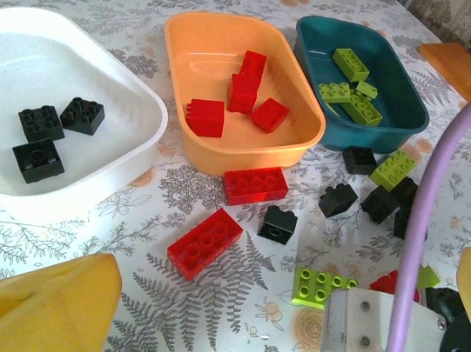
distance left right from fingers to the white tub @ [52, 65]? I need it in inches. Seen from the wrist camera, the white tub @ [52, 65] is offset from the fingertips by 11.1 inches left.
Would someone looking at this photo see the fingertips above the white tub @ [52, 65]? No.
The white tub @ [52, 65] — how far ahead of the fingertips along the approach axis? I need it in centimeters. The white tub @ [52, 65] lies ahead of the gripper tips, along the gripper axis, by 33.7 centimeters.
